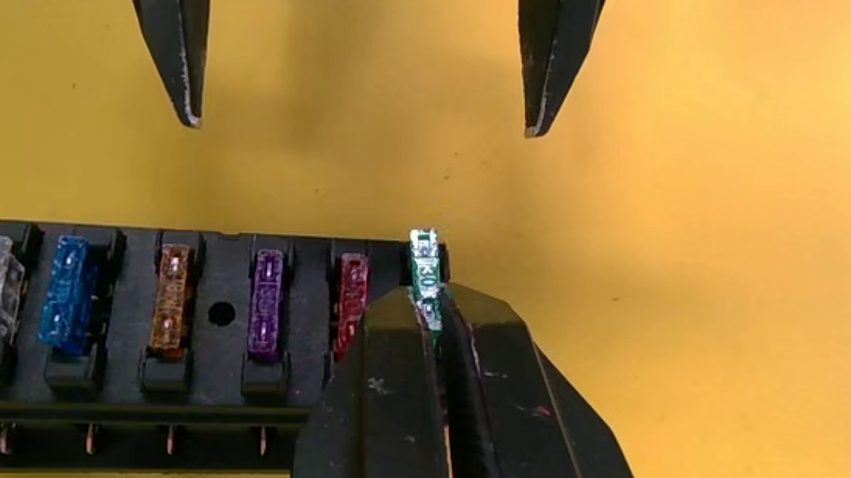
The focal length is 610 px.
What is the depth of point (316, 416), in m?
0.069
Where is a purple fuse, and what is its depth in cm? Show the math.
Position in the image: (266, 308)
Edge pixels: (262, 358), (268, 250)
Span in the image = √((268 - 262)² + (358 - 250)²) = 108 px
Real span ≈ 2.1 cm
Distance from the camera = focal length × real span / span in the image = 610 × 2.1 / 108 = 11.9 cm
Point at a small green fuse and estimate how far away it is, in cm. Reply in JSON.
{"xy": [424, 247], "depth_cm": 12.0}
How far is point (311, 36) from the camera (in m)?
0.171
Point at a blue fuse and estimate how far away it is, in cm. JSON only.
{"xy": [65, 320], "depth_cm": 10.5}
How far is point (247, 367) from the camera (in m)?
0.110
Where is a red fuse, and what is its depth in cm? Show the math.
Position in the image: (168, 332)
Edge pixels: (165, 357), (180, 246)
Span in the image = √((180 - 165)² + (357 - 246)²) = 112 px
Real span ≈ 2.1 cm
Distance from the camera = focal length × real span / span in the image = 610 × 2.1 / 112 = 11.4 cm
